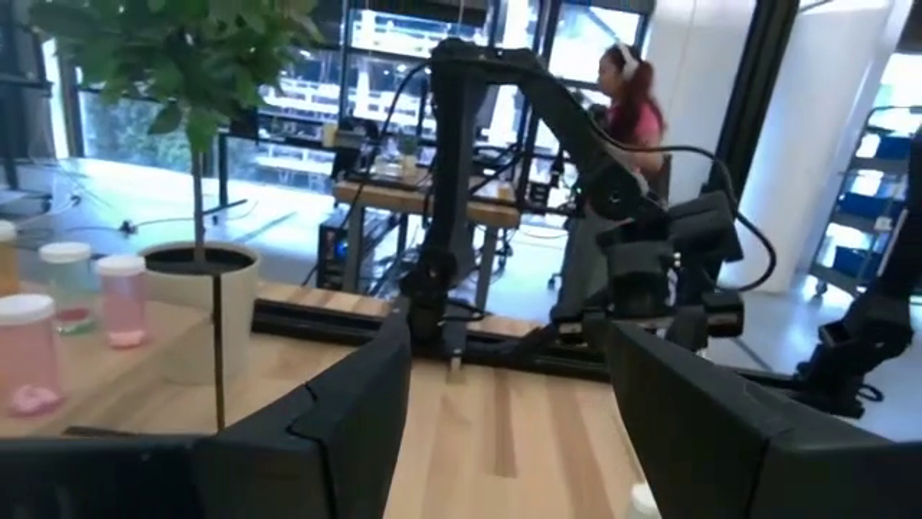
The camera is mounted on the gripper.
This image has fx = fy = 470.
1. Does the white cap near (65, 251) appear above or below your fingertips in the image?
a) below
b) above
b
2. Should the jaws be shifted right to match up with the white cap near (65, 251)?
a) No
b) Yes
a
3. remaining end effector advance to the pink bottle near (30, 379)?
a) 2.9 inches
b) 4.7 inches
b
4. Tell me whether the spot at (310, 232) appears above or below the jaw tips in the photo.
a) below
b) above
b
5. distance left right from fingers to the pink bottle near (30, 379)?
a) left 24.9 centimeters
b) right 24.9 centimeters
a
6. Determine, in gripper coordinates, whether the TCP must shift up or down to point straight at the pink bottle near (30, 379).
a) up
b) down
b
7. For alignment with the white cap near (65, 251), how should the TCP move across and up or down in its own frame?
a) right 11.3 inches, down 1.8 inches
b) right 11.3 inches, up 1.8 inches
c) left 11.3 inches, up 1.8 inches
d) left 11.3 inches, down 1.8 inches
d
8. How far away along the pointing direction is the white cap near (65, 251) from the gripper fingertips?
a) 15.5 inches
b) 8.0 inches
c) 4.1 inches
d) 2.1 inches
b
